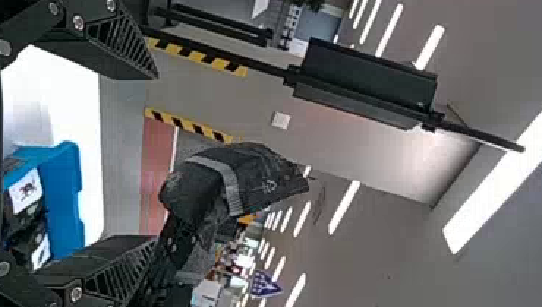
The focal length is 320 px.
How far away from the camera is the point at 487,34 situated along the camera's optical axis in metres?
2.859

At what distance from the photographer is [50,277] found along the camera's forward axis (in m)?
0.150

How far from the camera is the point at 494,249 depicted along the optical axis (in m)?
1.981

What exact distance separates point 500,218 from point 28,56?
2.447m

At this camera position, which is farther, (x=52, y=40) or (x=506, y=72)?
(x=506, y=72)

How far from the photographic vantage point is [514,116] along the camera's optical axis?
2.193 meters

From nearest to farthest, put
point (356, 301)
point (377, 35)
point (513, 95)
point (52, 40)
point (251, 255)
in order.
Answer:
point (52, 40) < point (513, 95) < point (356, 301) < point (377, 35) < point (251, 255)

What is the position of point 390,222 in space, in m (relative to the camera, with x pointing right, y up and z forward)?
(1.326, -0.775, 3.515)

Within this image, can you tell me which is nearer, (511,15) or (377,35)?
(511,15)

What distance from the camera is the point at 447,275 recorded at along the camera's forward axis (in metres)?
2.341

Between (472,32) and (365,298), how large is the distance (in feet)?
9.891

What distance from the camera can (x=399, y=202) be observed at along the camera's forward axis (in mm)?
3428

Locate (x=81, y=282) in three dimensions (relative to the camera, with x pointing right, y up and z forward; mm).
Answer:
(-94, -64, 154)

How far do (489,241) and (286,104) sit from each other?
1.688 metres

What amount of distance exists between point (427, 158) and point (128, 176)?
2480 millimetres

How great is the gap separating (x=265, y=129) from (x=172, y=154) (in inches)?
60.15

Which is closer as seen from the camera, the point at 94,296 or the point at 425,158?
the point at 94,296

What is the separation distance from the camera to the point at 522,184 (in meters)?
1.923

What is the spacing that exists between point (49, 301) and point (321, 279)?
566.4 cm

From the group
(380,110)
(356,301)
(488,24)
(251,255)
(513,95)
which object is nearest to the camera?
(380,110)

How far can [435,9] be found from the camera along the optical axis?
14.323 feet

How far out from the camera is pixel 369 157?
2639 millimetres

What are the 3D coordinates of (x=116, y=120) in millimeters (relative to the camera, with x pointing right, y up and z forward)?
(-1117, 238, 2278)
